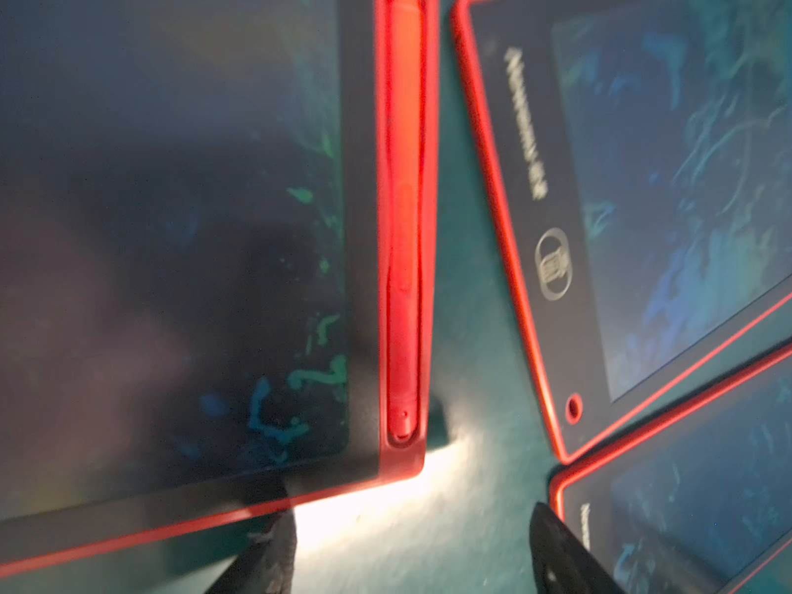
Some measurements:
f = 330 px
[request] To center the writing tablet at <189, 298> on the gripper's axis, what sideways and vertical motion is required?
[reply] 4.9 cm to the left, then 5.9 cm up
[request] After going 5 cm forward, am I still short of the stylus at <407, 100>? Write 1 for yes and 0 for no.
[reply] 0
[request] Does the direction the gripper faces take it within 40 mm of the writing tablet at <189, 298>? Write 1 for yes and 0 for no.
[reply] 0
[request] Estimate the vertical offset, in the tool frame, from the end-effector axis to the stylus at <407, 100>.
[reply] 9.7 cm up
